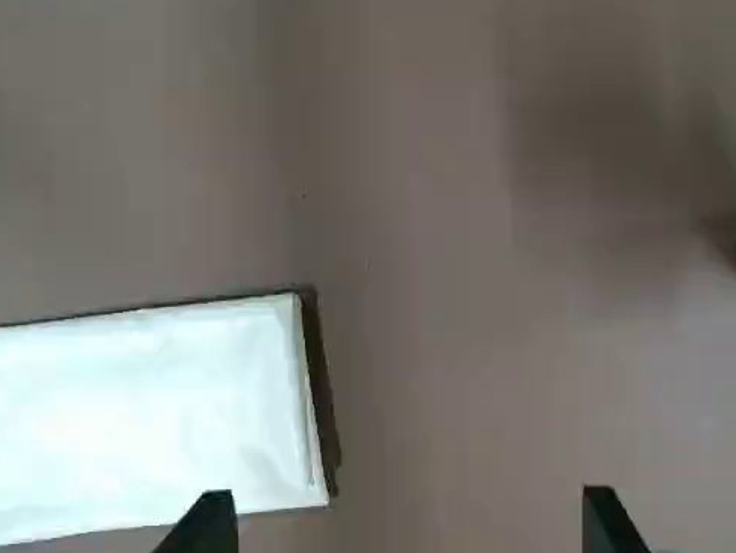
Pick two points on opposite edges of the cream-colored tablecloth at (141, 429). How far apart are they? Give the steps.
Actual size ≈ 24.4 cm
Endpoints: (126, 310), (153, 524)
Apparent size = √((153 − 126)² + (524 − 310)²) = 216 px
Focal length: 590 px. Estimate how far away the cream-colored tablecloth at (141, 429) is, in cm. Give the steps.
Distance = focal length × actual size ÷ apparent size = 590 × 24.4 ÷ 216 = 66.6 cm
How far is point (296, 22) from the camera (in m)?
0.601
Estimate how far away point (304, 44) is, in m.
0.603
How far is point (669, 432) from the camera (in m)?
0.651
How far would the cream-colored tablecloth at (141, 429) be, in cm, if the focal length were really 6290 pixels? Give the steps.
Distance = focal length × actual size ÷ apparent size = 6290 × 24.4 ÷ 216 = 710.5 cm
